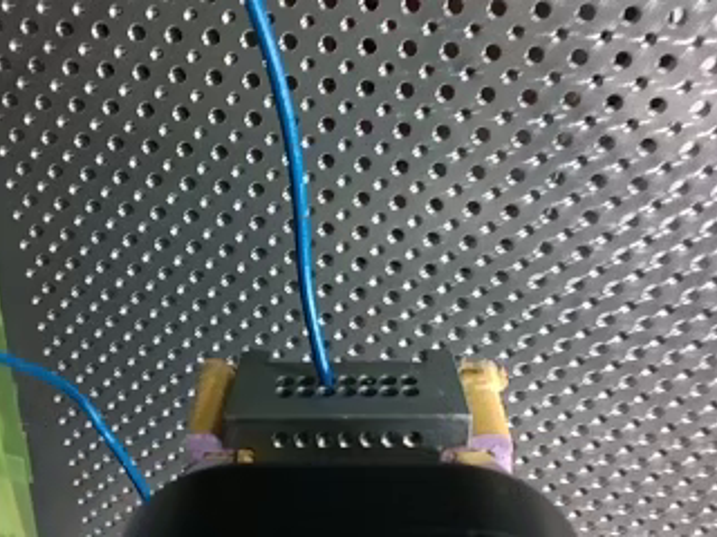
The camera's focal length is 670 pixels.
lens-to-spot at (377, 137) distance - 0.356m.
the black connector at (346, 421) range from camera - 0.110m.
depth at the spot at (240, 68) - 0.350m.
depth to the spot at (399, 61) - 0.338m.
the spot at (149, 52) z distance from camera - 0.353m.
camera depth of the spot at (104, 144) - 0.379m.
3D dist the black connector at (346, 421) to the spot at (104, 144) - 0.318m.
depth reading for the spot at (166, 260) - 0.408m.
